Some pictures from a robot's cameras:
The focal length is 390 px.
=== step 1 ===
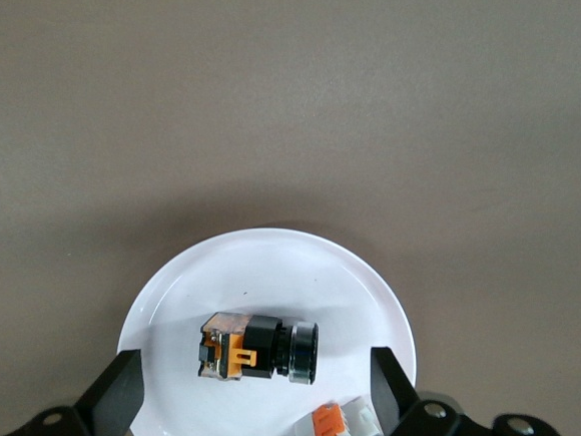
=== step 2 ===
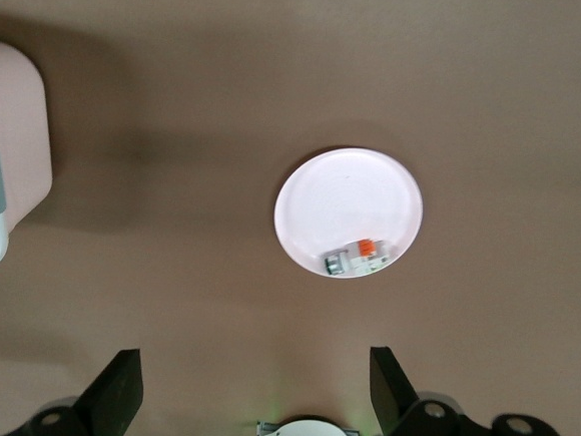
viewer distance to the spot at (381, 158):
463 mm
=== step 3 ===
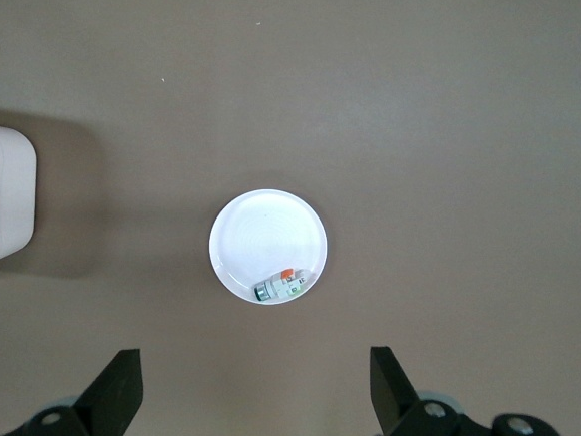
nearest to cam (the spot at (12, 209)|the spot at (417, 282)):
The spot at (12, 209)
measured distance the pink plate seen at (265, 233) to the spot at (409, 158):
254 mm
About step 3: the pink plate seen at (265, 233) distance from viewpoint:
619 mm
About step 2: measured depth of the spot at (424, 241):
526 mm
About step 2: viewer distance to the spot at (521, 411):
679 mm
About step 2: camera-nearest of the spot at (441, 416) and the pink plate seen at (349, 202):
The spot at (441, 416)
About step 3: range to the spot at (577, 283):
636 mm
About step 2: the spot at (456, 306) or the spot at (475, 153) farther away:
The spot at (456, 306)
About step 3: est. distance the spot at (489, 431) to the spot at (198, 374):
631 mm
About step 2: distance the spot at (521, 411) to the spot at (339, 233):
488 mm
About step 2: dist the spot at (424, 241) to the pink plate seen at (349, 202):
118 mm
